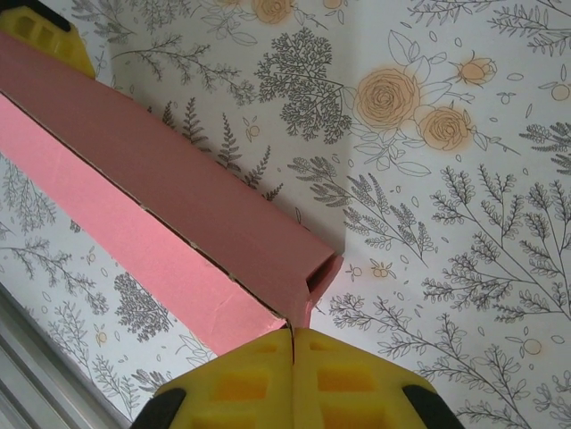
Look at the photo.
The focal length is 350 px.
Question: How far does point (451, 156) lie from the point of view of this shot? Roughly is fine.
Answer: Around 21 centimeters.

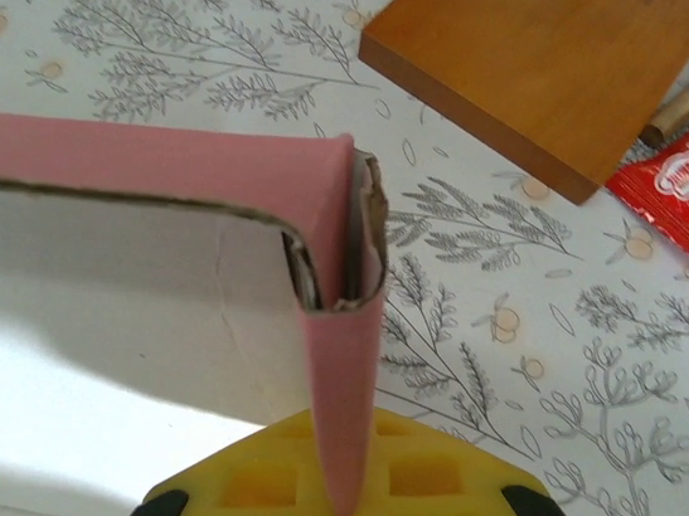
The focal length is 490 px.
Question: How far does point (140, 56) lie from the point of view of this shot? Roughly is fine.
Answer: Around 22 centimeters.

